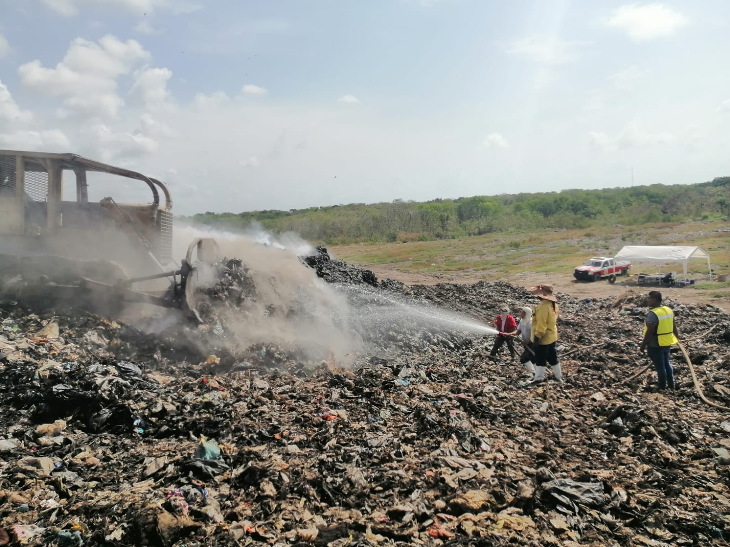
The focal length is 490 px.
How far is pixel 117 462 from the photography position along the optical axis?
4410 mm

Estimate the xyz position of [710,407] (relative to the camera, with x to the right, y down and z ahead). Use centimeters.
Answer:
(472, 183, 674)

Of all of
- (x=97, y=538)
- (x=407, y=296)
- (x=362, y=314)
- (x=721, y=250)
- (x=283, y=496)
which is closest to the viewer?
(x=97, y=538)

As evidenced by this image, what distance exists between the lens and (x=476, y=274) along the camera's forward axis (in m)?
33.1

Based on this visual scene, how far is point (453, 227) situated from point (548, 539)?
2317 inches

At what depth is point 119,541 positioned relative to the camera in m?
3.25

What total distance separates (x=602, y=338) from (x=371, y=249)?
127ft

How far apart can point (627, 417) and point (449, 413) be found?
2.16m

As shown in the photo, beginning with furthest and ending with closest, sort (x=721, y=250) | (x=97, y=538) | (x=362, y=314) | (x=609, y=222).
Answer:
(x=609, y=222) > (x=721, y=250) > (x=362, y=314) > (x=97, y=538)

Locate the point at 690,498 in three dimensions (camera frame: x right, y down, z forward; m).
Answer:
(2.67, 1.85, 4.05)

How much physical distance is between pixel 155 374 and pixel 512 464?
4.93 meters

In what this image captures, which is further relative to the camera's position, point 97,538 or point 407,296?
point 407,296

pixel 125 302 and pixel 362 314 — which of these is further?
pixel 362 314

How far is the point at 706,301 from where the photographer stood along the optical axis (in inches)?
778

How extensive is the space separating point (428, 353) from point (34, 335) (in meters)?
6.80

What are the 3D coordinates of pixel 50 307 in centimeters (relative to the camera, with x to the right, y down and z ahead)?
(-488, 53, 767)

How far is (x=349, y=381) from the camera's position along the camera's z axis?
6.99 metres

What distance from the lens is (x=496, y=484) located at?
13.6 ft

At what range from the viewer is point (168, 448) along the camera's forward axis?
4742 millimetres

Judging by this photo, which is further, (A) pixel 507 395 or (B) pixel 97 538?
(A) pixel 507 395

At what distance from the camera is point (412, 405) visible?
623 centimetres

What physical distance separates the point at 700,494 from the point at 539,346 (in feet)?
12.4

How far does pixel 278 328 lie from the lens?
9922 millimetres
